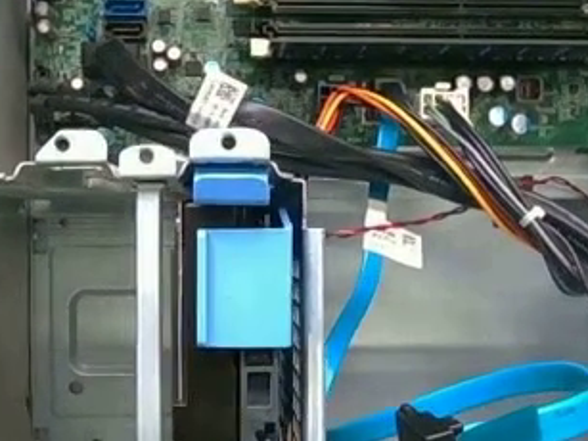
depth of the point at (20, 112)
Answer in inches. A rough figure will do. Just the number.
11

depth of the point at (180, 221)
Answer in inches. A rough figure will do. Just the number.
7

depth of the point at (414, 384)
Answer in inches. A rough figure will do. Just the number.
13

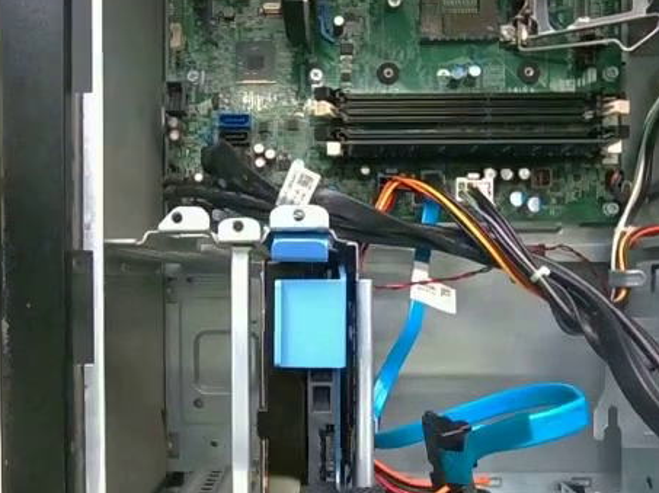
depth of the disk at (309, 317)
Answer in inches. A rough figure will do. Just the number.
7

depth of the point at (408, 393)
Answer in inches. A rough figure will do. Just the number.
13

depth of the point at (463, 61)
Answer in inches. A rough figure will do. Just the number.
13

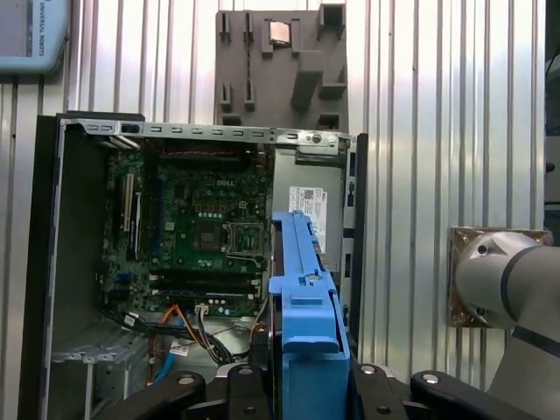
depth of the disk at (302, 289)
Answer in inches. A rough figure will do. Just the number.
5

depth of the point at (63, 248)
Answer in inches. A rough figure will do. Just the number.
15

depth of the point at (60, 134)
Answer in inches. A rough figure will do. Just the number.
15

